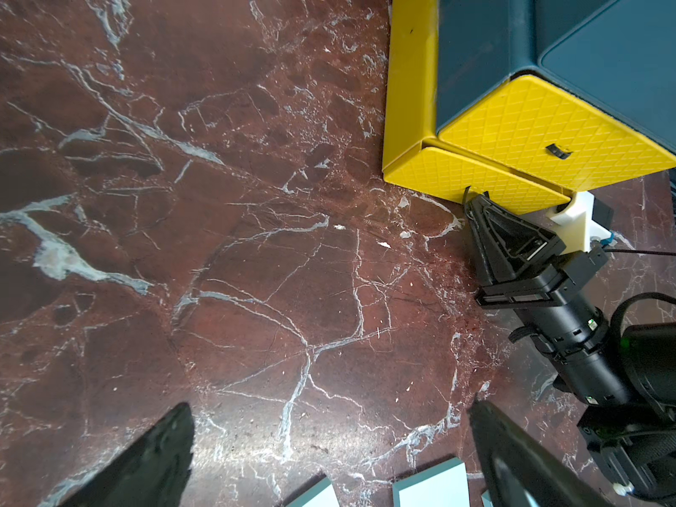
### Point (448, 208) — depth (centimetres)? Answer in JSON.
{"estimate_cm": 32.3}

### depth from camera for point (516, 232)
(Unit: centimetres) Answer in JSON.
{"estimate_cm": 28.5}

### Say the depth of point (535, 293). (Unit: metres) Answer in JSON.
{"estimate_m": 0.242}

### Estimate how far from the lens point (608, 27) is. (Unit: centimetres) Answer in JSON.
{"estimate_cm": 12.8}

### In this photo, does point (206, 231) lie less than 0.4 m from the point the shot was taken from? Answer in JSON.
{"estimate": true}

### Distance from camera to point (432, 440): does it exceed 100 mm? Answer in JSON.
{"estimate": true}

